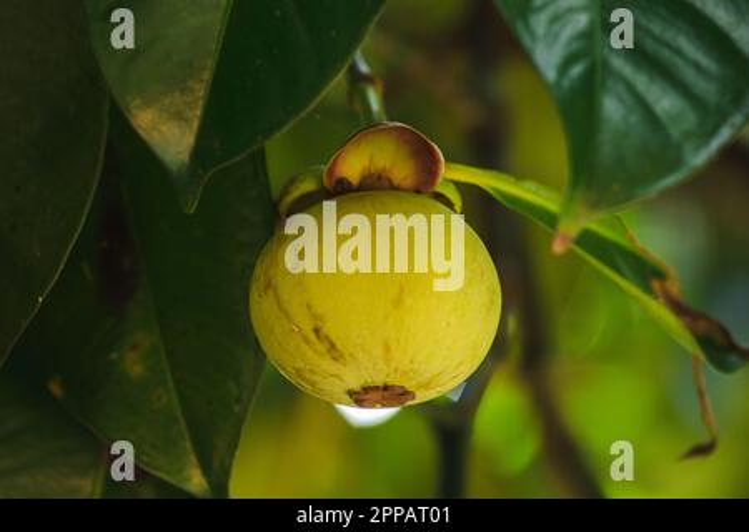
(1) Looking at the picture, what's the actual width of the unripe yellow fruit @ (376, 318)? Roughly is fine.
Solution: 52 mm
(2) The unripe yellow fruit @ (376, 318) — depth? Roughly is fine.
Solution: 473 mm
